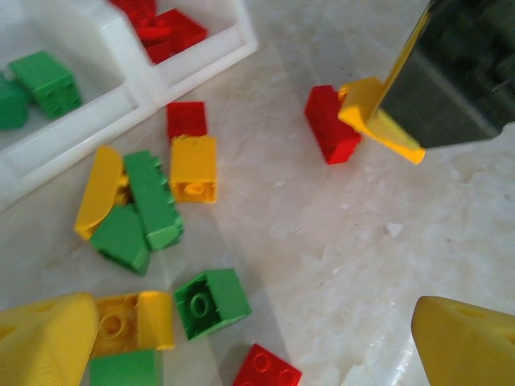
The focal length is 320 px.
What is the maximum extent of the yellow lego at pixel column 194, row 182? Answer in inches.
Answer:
Approximately 1.9 inches
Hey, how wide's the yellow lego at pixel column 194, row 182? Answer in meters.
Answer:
Approximately 0.031 meters
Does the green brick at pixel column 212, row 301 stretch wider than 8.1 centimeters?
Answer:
No
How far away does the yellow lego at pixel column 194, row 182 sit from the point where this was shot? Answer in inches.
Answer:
Approximately 8.8 inches
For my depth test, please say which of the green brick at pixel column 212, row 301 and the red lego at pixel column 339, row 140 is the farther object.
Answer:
The red lego
